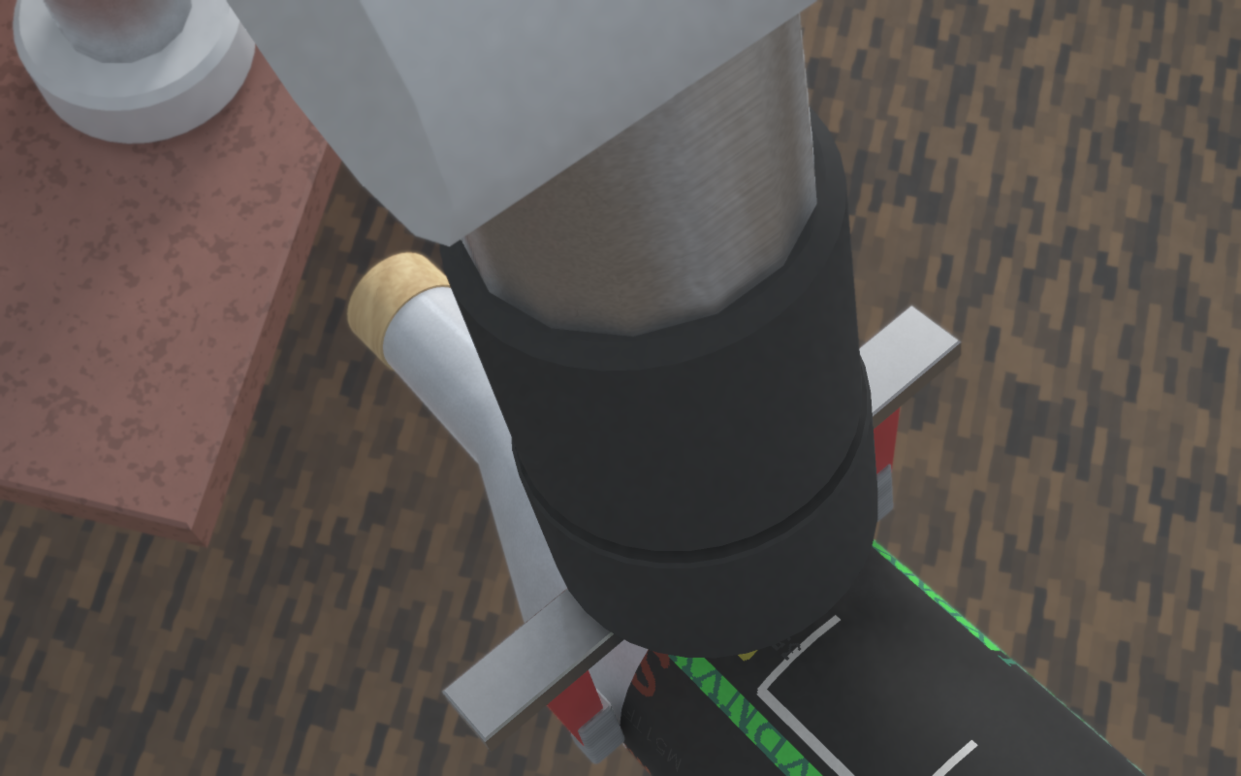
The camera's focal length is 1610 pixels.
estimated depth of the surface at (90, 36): 66 cm
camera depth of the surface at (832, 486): 29 cm
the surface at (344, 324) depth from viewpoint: 143 cm
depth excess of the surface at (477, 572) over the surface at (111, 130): 65 cm
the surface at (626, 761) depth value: 128 cm
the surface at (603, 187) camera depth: 21 cm
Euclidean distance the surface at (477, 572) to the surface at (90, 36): 75 cm
